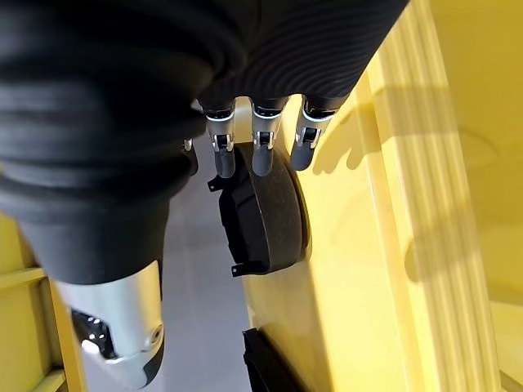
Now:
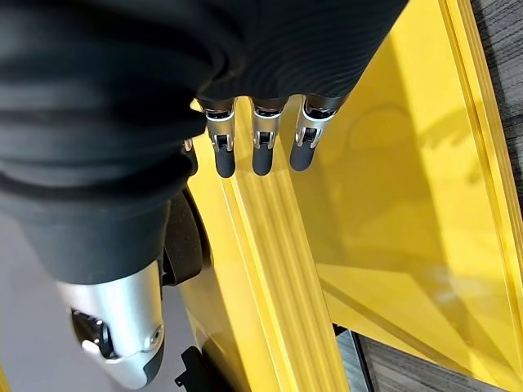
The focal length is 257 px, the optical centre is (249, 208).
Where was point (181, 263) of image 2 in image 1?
[278, 249]
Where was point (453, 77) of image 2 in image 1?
out of view
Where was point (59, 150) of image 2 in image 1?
on the gripper
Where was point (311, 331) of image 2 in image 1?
[468, 347]
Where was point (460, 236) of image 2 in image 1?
out of view
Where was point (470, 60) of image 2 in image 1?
out of view
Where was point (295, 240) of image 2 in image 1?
[461, 230]
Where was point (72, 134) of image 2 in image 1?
on the gripper
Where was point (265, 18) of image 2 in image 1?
on the gripper
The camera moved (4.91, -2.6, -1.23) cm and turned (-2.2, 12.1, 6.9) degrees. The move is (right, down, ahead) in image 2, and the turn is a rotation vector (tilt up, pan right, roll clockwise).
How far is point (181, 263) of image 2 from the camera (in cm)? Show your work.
Match in image 1: (278, 249)
Lens distortion: small
With the camera's turn undone = (278, 249) rotated by (2.2, -12.1, -6.9) degrees = (228, 238)
Shift in x = 228 - 181 = 47 px
Pixels from centre = 228 - 249 = -21 px
Depth = (focal length × move right - pixels from centre × move ahead) / shift = (257 × 4.91 - (-21) × (-1.23)) / 47 = (1261.87 - 25.83) / 47 = 1236.04 / 47 = 26.3 cm
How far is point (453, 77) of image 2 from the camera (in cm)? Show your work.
Match in image 1: out of view, so can't triangulate
Depth by eye ≈ 28.6 cm
